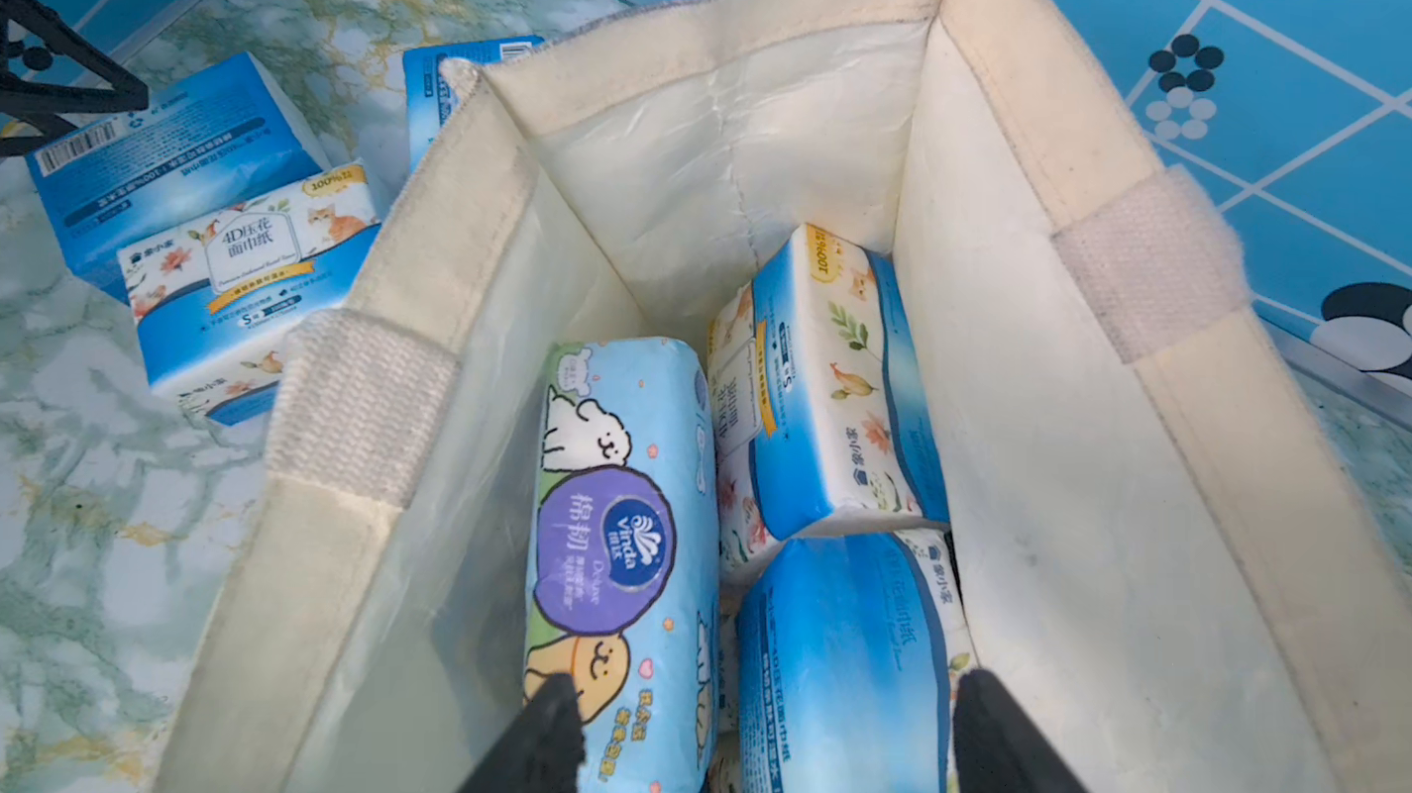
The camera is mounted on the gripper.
Out of the bag and the blue plastic-wrapped tissue pack at column 625, row 584, which one is the farther away?
the bag
I want to know how far the bag at column 876, row 93 is from the blue plastic-wrapped tissue pack at column 625, row 584. Measure in centimeters.
~16 cm
Can I get the width of the purple circle in centimeters?
~4 cm
